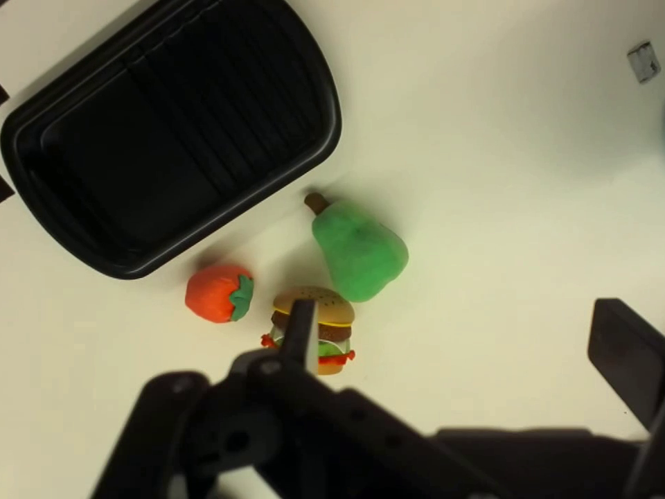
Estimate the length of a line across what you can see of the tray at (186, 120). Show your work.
Physical span ≈ 25.5 cm
Edge pixels: (33, 215), (311, 36)
Span in the image = √((311 − 33)² + (215 − 36)²) = 331 px
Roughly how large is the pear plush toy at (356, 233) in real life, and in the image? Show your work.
Physical span ≈ 7.5 cm
Edge pixels: (344, 201), (379, 291)
Span in the image = √((379 − 344)² + (291 − 201)²) = 97 px
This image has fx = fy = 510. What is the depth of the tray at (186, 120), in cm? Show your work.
Depth = focal length × physical span / span in the image = 510 × 25.5 / 331 = 39.3 cm
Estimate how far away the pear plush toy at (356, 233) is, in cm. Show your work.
Depth = focal length × physical span / span in the image = 510 × 7.5 / 97 = 39.4 cm
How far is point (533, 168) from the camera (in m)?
0.418
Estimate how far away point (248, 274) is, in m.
0.438
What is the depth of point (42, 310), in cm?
45.8
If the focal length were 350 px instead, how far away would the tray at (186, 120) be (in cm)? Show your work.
Depth = focal length × physical span / span in the image = 350 × 25.5 / 331 = 27.0 cm
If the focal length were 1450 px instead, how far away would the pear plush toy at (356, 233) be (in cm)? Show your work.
Depth = focal length × physical span / span in the image = 1450 × 7.5 / 97 = 112.1 cm
